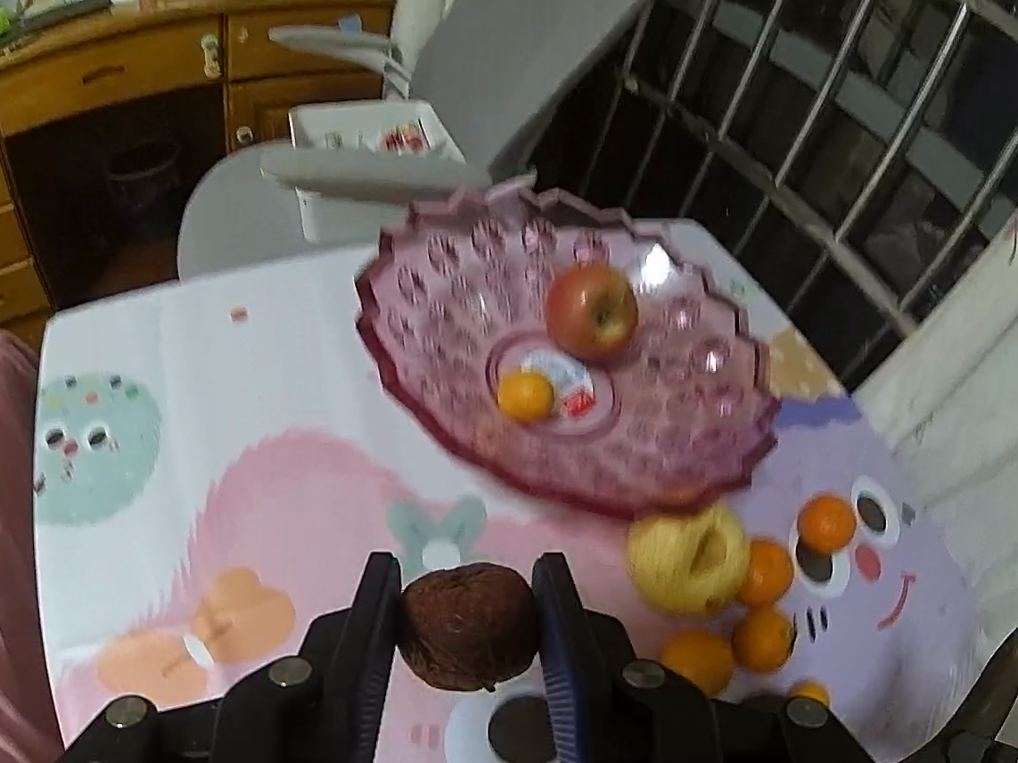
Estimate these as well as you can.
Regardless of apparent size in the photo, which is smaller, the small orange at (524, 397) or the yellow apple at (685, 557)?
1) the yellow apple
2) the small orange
2
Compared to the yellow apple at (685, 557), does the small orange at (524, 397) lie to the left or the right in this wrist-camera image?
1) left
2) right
1
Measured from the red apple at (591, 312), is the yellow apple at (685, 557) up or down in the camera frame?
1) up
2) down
2
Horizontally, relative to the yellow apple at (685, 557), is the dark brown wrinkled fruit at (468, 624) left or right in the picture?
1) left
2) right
1
